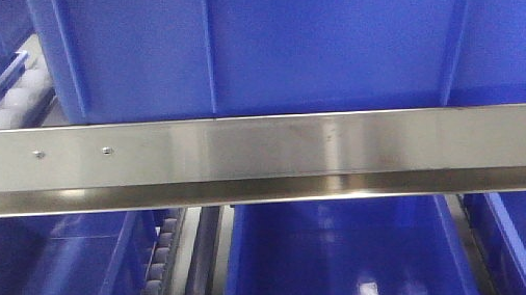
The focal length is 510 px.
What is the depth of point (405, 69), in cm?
41.3
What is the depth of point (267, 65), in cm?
40.3
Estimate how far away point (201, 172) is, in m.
0.452
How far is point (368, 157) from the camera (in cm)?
45.1
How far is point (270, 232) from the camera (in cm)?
101.3
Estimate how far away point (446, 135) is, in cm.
44.0
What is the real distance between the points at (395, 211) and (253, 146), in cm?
62.5
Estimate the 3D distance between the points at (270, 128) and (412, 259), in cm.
63.8
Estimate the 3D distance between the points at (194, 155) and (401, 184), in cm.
19.6
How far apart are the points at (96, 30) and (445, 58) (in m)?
0.269
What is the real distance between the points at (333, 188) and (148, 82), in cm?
19.9
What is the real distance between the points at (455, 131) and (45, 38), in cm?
33.2
